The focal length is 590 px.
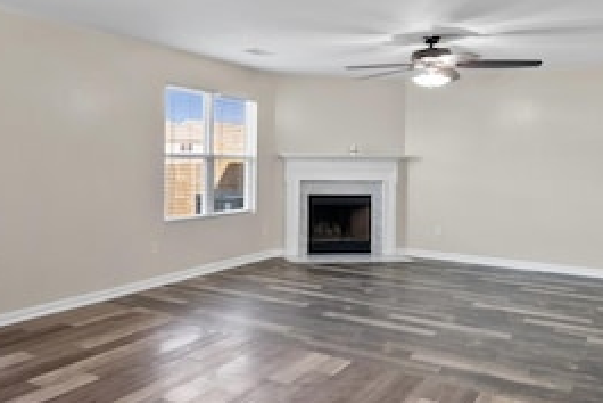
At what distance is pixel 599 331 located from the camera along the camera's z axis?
532 cm

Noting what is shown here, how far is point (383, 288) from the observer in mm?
6524

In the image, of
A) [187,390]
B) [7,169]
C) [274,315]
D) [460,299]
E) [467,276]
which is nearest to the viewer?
[187,390]

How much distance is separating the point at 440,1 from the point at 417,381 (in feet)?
8.36

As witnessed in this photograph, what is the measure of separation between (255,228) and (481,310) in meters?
3.03

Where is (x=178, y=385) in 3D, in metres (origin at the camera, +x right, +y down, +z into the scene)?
(-0.75, 1.07, 3.47)

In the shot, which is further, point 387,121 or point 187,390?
point 387,121

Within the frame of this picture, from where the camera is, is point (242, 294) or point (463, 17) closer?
point (463, 17)

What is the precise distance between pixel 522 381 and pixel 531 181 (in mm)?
4381

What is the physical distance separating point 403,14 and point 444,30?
685 mm

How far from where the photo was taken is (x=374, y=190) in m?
8.46

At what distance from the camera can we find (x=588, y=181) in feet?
25.2

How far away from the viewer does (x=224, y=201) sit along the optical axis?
731cm

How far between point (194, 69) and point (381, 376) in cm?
393

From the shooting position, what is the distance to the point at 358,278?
695cm

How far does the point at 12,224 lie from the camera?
4.38 metres

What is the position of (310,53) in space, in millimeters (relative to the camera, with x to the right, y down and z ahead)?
(45, -1585, 6295)

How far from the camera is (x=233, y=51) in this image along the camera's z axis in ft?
20.2

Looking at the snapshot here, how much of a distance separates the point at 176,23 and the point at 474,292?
4010 mm

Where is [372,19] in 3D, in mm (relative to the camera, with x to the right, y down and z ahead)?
(516, -1467, 4810)

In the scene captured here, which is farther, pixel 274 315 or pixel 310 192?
pixel 310 192

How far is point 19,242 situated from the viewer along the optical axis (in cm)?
445

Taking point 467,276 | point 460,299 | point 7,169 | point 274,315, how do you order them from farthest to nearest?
point 467,276
point 460,299
point 274,315
point 7,169
